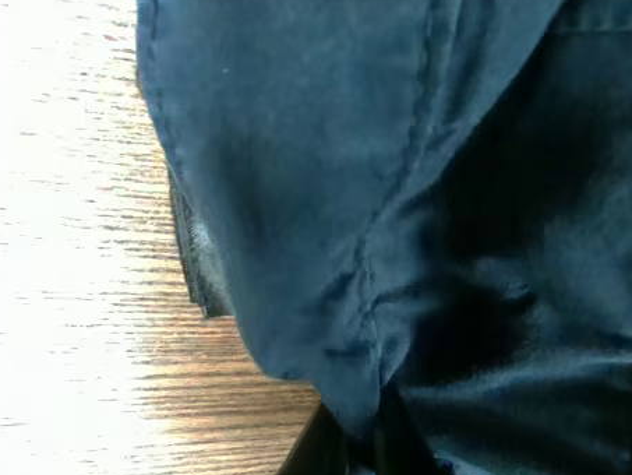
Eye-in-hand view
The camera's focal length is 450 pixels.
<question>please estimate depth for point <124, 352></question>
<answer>around 3.5 in</answer>
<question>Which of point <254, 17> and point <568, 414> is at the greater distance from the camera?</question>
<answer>point <568, 414></answer>
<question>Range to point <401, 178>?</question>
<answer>around 3.3 in</answer>
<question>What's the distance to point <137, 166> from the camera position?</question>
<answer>around 3.1 in</answer>
